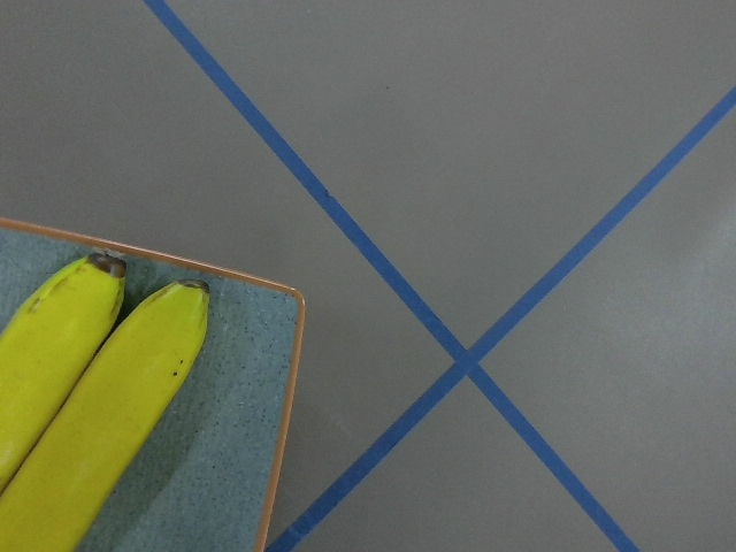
Q1. What depth does the camera see point column 621, row 148 at, in cm? Use a full sentence.
A1. The range from the camera to point column 621, row 148 is 37.6 cm.

Q2. In this picture, how far from the camera is point column 236, row 429, in cm? Use a full sentence.
A2. The camera is separated from point column 236, row 429 by 24.9 cm.

Q3. Which is nearest the camera out of point column 99, row 416 and point column 307, row 480? Use a full sentence.
A3. Of point column 307, row 480 and point column 99, row 416, the one nearer the lens is point column 99, row 416.

Q4. checking depth order, point column 620, row 161 or point column 205, row 511 nearer the camera? Use a full sentence.
A4. When point column 620, row 161 and point column 205, row 511 are compared by distance to the camera, the closer is point column 205, row 511.

